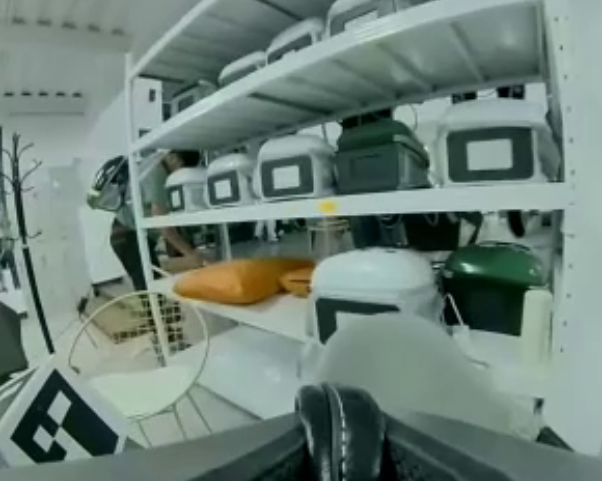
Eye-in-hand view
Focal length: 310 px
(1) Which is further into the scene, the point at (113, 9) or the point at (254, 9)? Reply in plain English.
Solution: It's the point at (113, 9).
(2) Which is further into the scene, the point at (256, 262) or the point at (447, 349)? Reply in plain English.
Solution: It's the point at (256, 262).
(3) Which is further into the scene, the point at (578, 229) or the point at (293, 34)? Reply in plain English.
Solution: It's the point at (293, 34).
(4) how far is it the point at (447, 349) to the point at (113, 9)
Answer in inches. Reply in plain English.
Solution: Just about 138.3 in.
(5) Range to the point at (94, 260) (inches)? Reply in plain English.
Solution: Its depth is about 155.5 in.
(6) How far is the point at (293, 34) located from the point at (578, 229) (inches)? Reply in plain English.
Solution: Roughly 43.9 in.
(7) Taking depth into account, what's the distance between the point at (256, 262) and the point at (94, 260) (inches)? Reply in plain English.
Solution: About 146.9 in apart.
